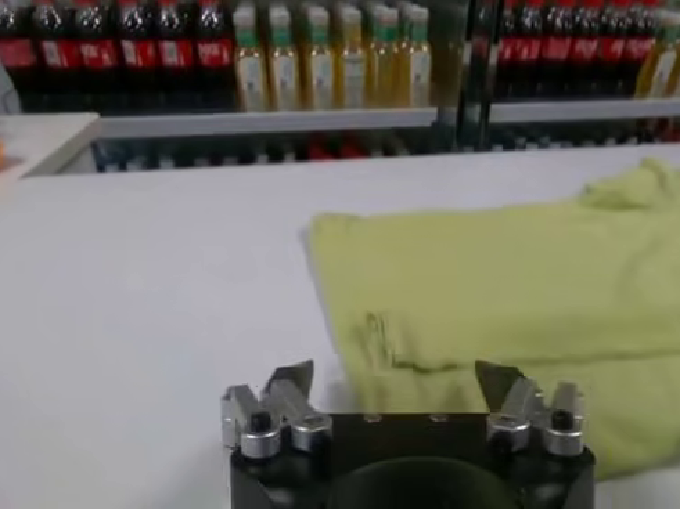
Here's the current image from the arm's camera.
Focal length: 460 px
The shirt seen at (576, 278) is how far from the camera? ~0.324 meters
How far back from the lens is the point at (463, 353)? ~0.261 meters
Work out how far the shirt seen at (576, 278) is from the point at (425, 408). ~0.170 meters
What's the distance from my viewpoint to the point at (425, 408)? ~0.233 meters
